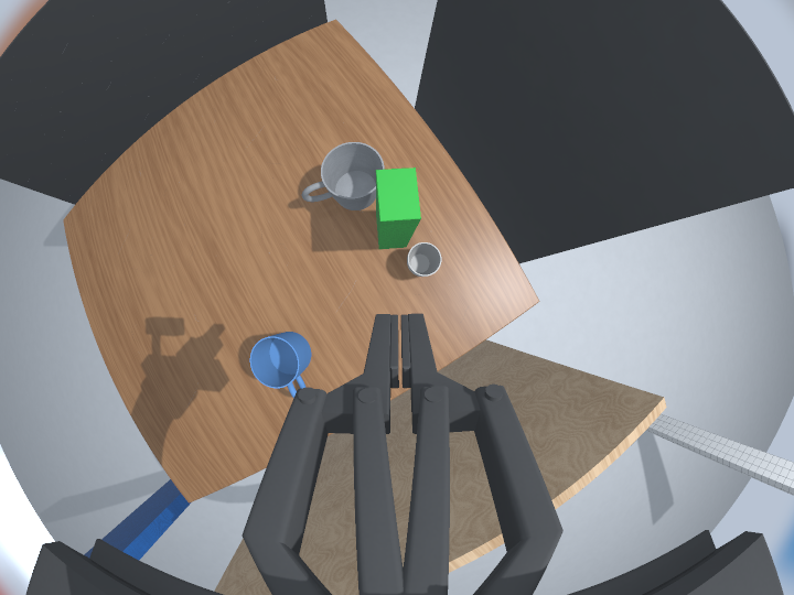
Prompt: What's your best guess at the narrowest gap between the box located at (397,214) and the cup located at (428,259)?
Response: approximately 0.4 inches

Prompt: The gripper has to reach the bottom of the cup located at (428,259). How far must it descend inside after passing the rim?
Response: approximately 2.2 inches

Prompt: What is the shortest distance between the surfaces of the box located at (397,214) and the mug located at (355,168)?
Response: approximately 0.3 inches

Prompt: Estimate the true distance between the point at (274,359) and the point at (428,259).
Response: approximately 12.3 inches

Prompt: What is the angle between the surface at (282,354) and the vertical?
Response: approximately 90°

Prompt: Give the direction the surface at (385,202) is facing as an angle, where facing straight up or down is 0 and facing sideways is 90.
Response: approximately 1°

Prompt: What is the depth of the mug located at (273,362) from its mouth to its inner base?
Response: approximately 3.3 inches

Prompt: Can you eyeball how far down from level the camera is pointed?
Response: approximately 86°

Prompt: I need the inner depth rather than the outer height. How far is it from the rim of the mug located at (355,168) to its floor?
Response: approximately 3.4 inches

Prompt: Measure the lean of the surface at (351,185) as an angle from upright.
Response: approximately 90°

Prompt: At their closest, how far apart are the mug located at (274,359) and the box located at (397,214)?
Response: approximately 7.6 inches

